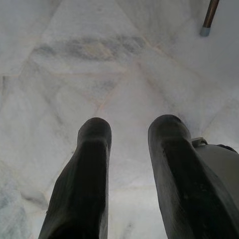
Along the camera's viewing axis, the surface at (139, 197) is 65 cm out.
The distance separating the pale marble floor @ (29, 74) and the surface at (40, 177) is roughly 35 cm.
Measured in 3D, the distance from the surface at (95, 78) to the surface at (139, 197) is 40 cm.
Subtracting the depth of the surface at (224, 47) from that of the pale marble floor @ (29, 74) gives 11 cm.
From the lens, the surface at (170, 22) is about 60 cm away.
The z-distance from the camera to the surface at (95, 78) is 64 cm.
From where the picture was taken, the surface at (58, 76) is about 66 cm away.
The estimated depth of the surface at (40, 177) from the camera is 69 cm.
